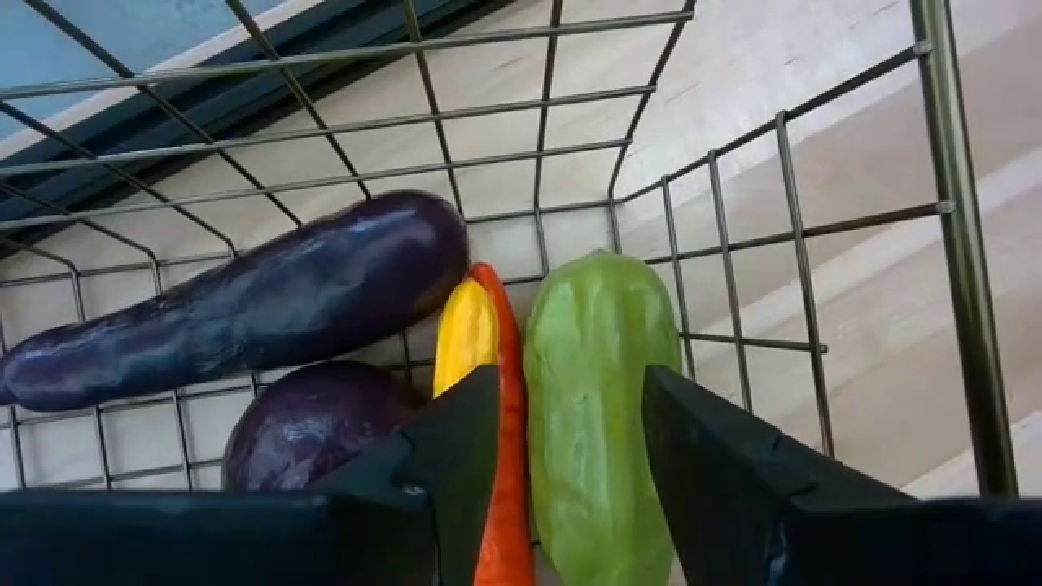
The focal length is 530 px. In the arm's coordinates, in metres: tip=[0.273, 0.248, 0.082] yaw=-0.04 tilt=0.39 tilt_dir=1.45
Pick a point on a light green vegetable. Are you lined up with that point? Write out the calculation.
Light green vegetable: at (595, 367)
Going straight down, the gripper lands at: (555, 370)
Gap right in the image ~ 0.012 m
Gap up in the image ~ 0.001 m
Image right, in the arm's axes = (cos(yaw), sin(yaw)) = (cos(-0.04), sin(-0.04)) = (0.999, -0.040)
Image up, in the arm's axes = (-sin(yaw), cos(yaw)) = (0.040, 0.999)
Move = gap right * image right + gap up * image up = 0.012 * (0.999, -0.040) + 0.001 * (0.040, 0.999) = (0.012, 0.001) m
Goal = tip + move = (0.273, 0.248) + (0.012, 0.001) = (0.285, 0.249) m
Distance to move = sqrt(0.012**2 + 0.001**2) = 0.012 m
Lined up (within 0.02 m)? 0.012 < 0.02, so yes
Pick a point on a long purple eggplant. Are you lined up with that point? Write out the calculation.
Long purple eggplant: at (245, 301)
Going straight down, the gripper lands at: (555, 370)
Gap right in the image ~ -0.094 m
Gap up in the image ~ 0.021 m
Image right, in the arm's axes = (cos(yaw), sin(yaw)) = (cos(-0.04), sin(-0.04)) = (0.999, -0.040)
Image up, in the arm's axes = (-sin(yaw), cos(yaw)) = (0.040, 0.999)
Move = gap right * image right + gap up * image up = -0.094 * (0.999, -0.040) + 0.021 * (0.040, 0.999) = (-0.093, 0.025) m
Goal = tip + move = (0.273, 0.248) + (-0.093, 0.025) = (0.180, 0.273) m
Distance to move = sqrt((-0.093)**2 + 0.025**2) = 0.096 m
Lined up (within 0.02 m)? 0.096 >= 0.02, so no
